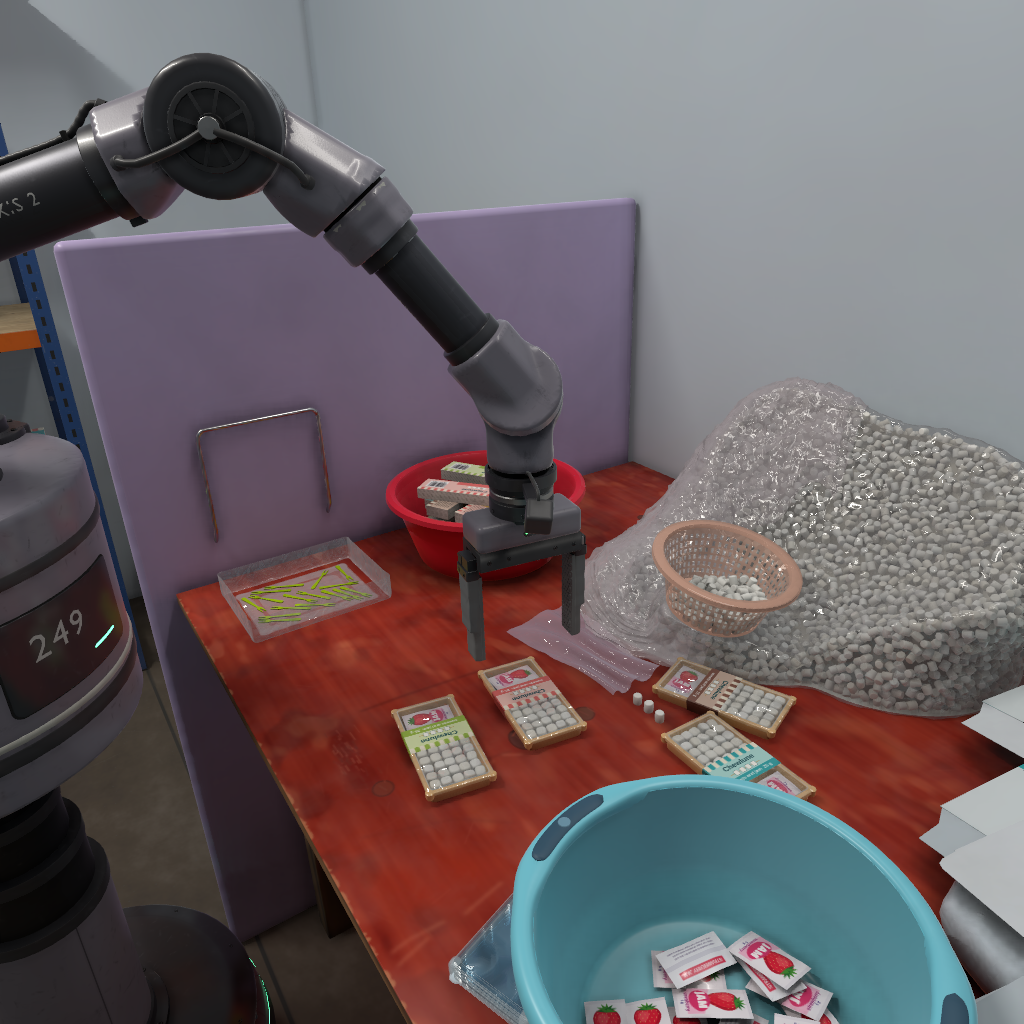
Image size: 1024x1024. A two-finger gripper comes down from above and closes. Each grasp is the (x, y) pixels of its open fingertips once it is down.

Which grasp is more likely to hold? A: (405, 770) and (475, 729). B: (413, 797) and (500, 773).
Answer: A

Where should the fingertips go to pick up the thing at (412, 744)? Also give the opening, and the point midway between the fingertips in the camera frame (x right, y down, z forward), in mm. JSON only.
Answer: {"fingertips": [[398, 762], [482, 737]], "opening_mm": 90, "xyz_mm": [-73, 244, 813]}

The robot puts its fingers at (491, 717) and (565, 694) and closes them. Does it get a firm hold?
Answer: Yes

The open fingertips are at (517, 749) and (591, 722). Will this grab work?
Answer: No

